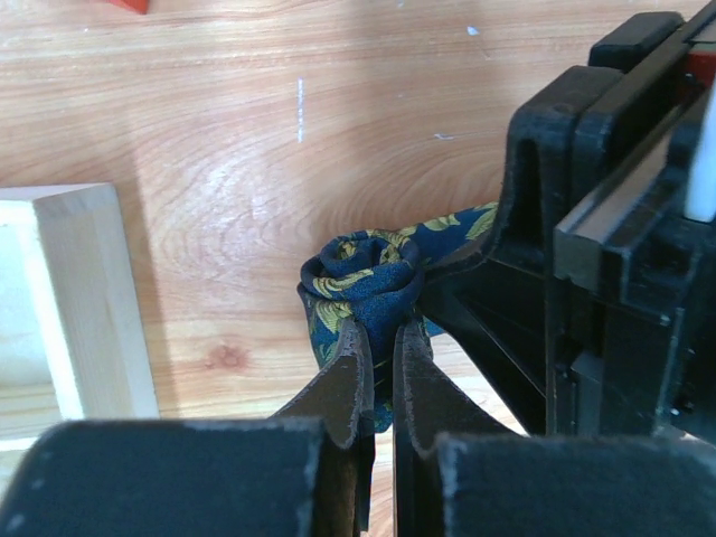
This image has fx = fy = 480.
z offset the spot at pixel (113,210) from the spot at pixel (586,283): 118 mm
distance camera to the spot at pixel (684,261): 59 mm
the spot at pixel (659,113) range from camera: 77 mm
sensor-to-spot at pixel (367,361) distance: 107 mm
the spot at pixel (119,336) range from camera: 179 mm
